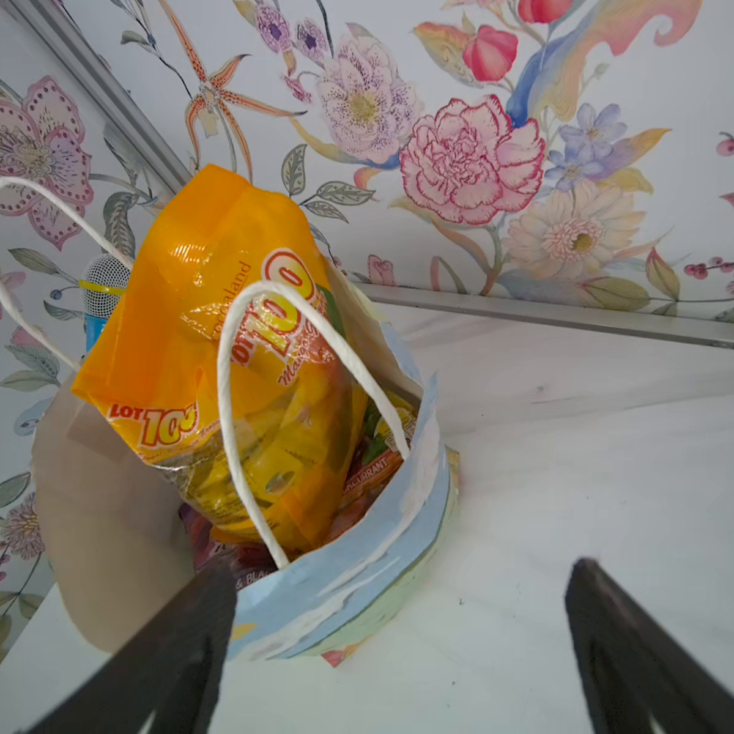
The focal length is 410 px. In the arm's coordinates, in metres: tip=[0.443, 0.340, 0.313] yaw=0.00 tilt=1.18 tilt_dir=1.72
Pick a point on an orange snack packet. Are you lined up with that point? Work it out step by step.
Orange snack packet: at (230, 233)
Going straight down, the gripper lands at: (529, 668)
Error right in the image ≈ -0.088 m
Error up in the image ≈ 0.161 m
Image right, in the arm's axes = (cos(yaw), sin(yaw)) = (cos(0.00), sin(0.00)) = (1.000, 0.000)
Image up, in the arm's axes = (-sin(yaw), cos(yaw)) = (0.000, 1.000)
Move = error right * image right + error up * image up = -0.088 * (1.000, 0.000) + 0.161 * (0.000, 1.000) = (-0.088, 0.161) m
Target = tip + move = (0.443, 0.340) + (-0.088, 0.161) = (0.355, 0.501) m
Length of the move = sqrt((-0.088)^2 + 0.161^2) = 0.183 m
Lined up (within 0.02 m)? 0.183 >= 0.02, so no
